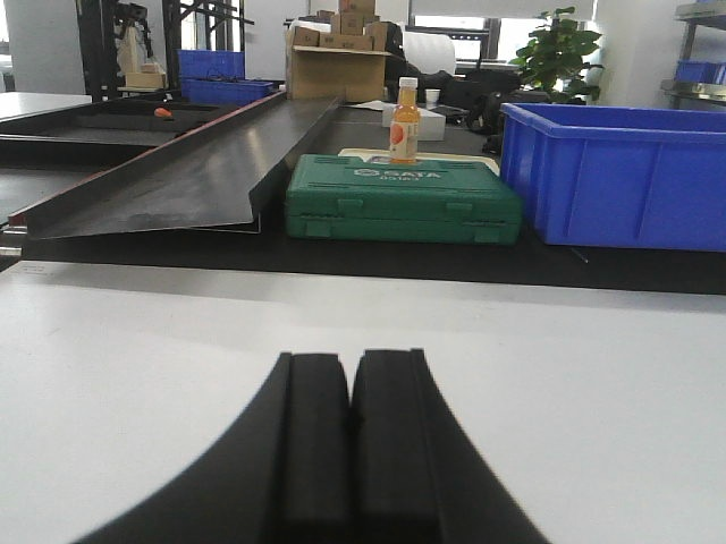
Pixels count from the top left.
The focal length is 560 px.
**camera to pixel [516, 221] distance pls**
806 millimetres.

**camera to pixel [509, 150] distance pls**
988 millimetres.

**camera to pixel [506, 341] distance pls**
632 millimetres.

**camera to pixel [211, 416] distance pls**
482 millimetres.

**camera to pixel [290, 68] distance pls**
2690 millimetres.

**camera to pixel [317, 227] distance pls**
804 millimetres.

